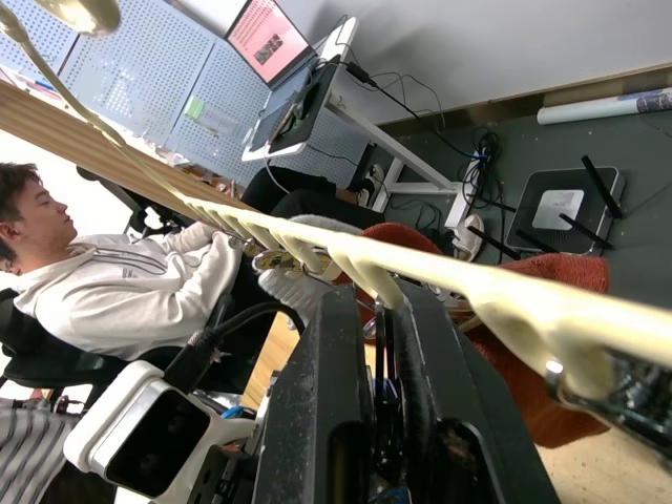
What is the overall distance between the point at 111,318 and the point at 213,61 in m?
1.206

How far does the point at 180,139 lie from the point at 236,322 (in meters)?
1.638

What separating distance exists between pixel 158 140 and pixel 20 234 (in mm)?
888

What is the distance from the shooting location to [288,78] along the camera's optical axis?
4.633 feet

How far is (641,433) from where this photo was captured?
6.3 centimetres

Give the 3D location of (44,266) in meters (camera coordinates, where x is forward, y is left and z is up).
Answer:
(0.903, 0.651, -0.037)

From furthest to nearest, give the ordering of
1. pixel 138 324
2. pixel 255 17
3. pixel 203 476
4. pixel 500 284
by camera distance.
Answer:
pixel 255 17, pixel 138 324, pixel 203 476, pixel 500 284

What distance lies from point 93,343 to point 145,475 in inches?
32.29

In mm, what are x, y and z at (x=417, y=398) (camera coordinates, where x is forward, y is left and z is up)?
(65, -13, -23)

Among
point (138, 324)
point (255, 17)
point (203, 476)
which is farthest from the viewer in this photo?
point (255, 17)

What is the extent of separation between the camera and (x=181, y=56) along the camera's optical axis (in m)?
1.613

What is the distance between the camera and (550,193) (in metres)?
1.100

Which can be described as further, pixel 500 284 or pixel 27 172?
pixel 27 172

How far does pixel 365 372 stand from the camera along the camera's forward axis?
0.066 metres

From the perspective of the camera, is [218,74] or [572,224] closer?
[572,224]

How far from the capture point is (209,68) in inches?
65.38

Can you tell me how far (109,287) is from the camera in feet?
2.935

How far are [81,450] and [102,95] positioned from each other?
1709 mm

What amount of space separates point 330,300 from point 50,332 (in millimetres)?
1007

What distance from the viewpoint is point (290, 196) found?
1.169 meters

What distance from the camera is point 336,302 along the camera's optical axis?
82 mm

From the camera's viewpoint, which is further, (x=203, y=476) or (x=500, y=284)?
(x=203, y=476)

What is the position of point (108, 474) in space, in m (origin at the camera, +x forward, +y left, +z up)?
(0.185, 0.104, -0.102)
